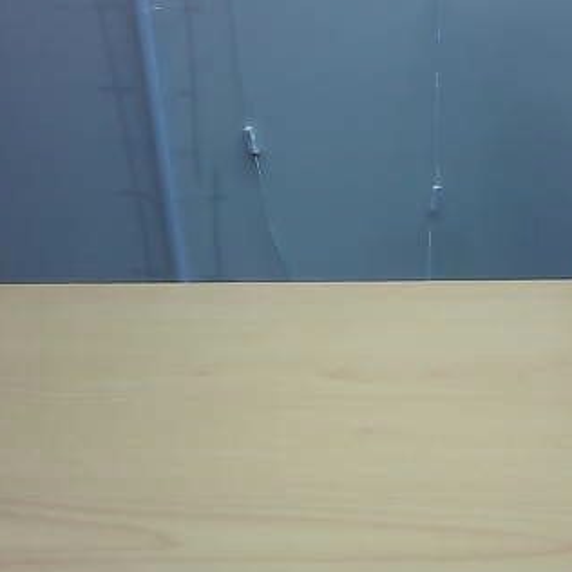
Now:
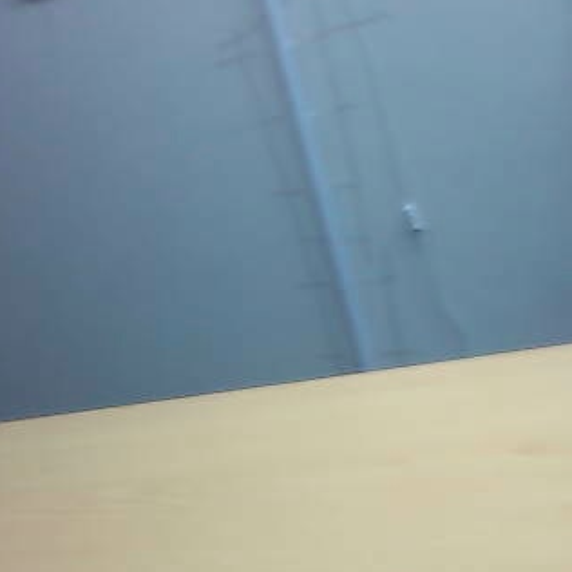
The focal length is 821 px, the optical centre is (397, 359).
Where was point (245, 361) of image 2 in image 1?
[49, 265]
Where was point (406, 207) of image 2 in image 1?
[247, 127]
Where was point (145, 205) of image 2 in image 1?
out of view
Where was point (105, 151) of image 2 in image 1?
out of view
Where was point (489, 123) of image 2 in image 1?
[342, 56]
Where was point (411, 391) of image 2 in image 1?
[231, 308]
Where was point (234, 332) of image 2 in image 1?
[40, 232]
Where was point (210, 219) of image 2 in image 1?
[25, 103]
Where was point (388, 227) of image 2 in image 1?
[224, 145]
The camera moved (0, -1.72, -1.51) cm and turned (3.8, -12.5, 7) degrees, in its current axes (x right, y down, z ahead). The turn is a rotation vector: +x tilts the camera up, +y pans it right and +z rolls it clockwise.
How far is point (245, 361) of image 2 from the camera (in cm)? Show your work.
Match in image 1: (49, 265)
Lens distortion: small
Corrected for the turn = (49, 265) rotated by (-3.8, 12.5, -7) degrees = (241, 354)
Disparity in y = 354 − 361 = -7 px, too small to triangulate
Estimated depth ≈ 219.6 cm
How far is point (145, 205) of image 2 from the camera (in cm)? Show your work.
Match in image 1: out of view, so can't triangulate
Estimated depth ≈ 204.1 cm
